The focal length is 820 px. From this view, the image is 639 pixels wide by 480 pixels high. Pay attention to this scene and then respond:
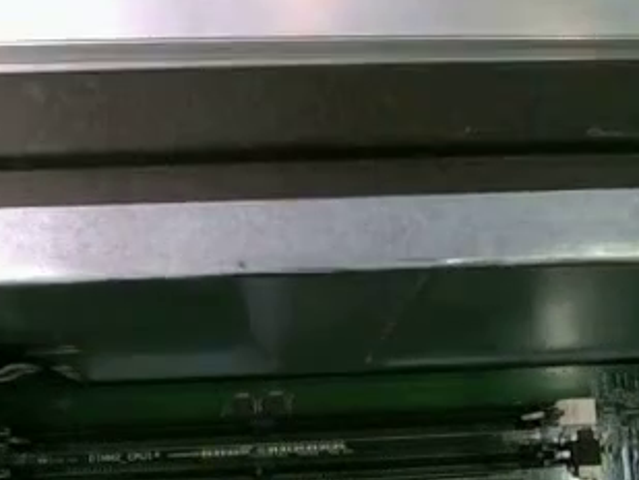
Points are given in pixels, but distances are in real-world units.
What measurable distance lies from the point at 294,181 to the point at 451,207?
1.4 centimetres

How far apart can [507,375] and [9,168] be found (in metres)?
0.168

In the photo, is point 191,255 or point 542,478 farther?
point 542,478

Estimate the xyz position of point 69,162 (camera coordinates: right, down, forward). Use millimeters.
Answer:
(-21, -6, 70)

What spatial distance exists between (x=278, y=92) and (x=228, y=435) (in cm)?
15.2

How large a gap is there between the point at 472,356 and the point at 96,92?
15.0 centimetres

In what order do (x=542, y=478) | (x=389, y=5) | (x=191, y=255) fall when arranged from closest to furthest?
1. (x=191, y=255)
2. (x=542, y=478)
3. (x=389, y=5)

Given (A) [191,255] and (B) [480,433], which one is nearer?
(A) [191,255]

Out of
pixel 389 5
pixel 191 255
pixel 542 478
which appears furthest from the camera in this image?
pixel 389 5

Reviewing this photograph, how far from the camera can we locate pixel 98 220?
2.73 inches

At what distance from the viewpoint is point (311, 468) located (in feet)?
0.679

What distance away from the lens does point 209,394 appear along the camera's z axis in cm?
21.2

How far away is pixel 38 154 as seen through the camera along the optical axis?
70 mm

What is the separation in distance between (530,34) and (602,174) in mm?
209

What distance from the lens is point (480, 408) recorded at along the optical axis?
0.697 ft

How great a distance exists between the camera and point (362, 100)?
7.2cm

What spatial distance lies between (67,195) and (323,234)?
0.022 metres

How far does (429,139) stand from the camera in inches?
2.81

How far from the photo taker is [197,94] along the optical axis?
0.071m

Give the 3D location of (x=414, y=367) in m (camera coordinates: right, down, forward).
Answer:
(0.025, 0.033, 0.213)

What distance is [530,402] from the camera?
8.40 inches

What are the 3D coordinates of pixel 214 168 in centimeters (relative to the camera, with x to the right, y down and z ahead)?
(-0.9, -0.6, 7.1)

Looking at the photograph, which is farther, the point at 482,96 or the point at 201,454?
the point at 201,454
